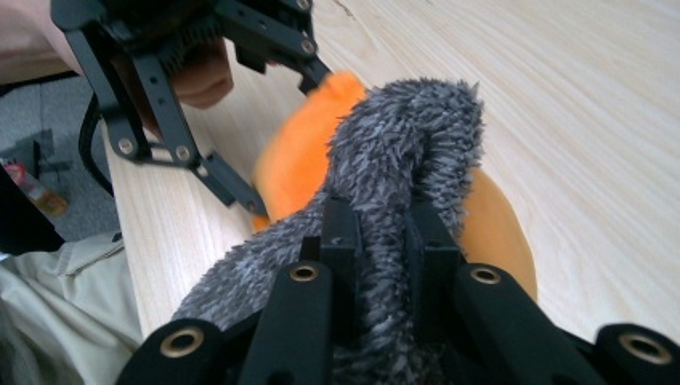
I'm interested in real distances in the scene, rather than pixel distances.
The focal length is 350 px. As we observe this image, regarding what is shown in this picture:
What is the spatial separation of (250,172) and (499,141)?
7.46 inches

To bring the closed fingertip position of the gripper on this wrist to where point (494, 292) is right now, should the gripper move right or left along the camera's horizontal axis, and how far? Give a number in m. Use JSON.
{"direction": "right", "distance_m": 0.020}

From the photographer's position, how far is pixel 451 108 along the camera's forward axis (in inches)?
4.38

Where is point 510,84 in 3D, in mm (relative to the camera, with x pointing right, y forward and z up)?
(145, 294, 92)

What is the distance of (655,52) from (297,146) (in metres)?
0.35

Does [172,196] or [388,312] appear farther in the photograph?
[172,196]

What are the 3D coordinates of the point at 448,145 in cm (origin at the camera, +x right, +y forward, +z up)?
(3.3, 10.6, 1.4)

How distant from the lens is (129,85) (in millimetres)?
160

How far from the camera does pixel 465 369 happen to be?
6.5 cm

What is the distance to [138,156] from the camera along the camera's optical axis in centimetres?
14.5

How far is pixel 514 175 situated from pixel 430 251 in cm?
20.4

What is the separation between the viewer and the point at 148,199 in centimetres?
25.8

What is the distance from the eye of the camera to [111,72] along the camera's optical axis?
147mm

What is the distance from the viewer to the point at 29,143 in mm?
1206

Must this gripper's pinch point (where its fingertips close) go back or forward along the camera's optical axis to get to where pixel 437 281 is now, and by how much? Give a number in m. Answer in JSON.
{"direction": "back", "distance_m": 0.038}

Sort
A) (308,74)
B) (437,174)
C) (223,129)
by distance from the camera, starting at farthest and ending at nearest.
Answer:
(223,129) → (308,74) → (437,174)

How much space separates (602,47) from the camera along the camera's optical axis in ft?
1.01

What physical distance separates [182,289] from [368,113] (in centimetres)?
17.9

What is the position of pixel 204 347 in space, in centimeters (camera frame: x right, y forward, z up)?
(-2.2, 5.6, -2.5)

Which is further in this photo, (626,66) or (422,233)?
(626,66)

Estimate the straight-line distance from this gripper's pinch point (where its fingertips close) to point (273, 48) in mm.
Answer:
100

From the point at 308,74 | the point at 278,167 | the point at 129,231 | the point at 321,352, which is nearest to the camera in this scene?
the point at 321,352

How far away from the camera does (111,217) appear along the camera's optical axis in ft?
3.40

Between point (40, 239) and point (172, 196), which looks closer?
point (172, 196)

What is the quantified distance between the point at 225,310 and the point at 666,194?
0.28 meters

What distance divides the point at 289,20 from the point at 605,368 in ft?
0.57

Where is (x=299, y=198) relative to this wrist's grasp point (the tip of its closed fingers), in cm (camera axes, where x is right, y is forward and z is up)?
(-2.3, 1.2, 0.4)
